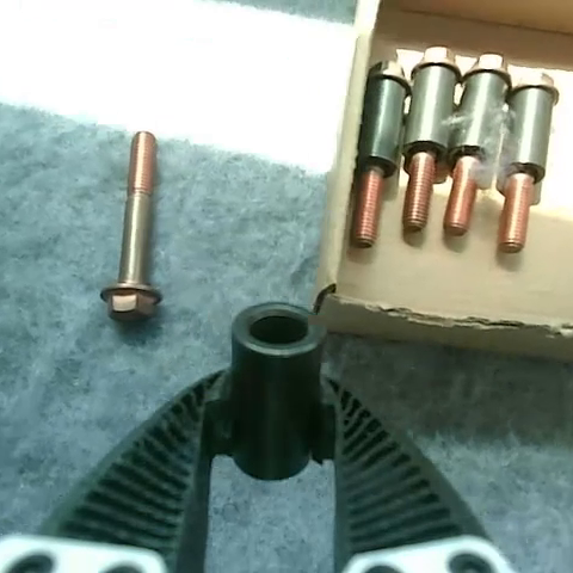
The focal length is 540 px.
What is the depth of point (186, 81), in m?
0.223
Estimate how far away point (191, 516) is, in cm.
8.8
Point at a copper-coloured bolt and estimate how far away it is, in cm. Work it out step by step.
Position in the image: (373, 178)
Endpoints: (363, 247), (372, 167)
Span in pixels = √((372 − 363)² + (247 − 167)²) = 81 px
Physical span ≈ 3.1 cm
Depth = focal length × physical span ÷ span in pixels = 540 × 3.1 ÷ 81 = 20.7 cm
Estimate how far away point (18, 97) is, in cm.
21.6
